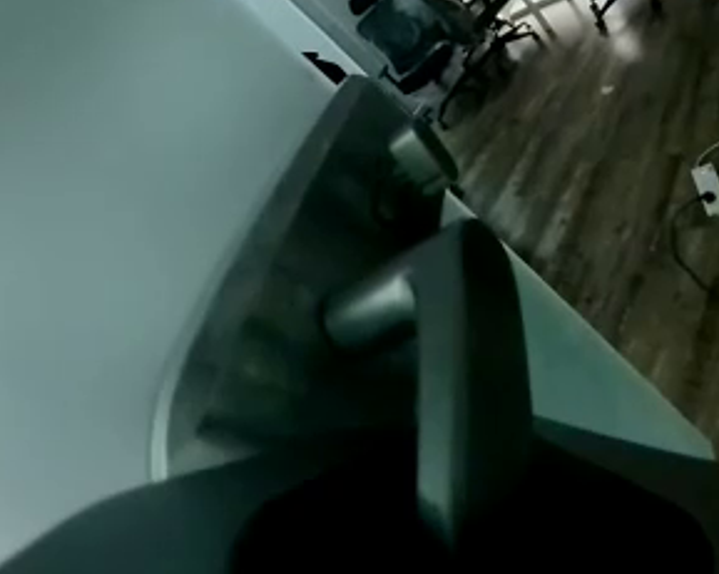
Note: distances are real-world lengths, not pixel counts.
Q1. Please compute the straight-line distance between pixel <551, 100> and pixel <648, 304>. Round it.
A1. 1.4 m.

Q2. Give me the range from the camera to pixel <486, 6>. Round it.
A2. 2.1 m.

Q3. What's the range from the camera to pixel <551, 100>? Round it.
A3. 1.7 m.

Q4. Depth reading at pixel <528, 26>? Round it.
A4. 2.3 m.

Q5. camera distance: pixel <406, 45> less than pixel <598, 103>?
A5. Nope.

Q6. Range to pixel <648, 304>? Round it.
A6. 0.9 m.

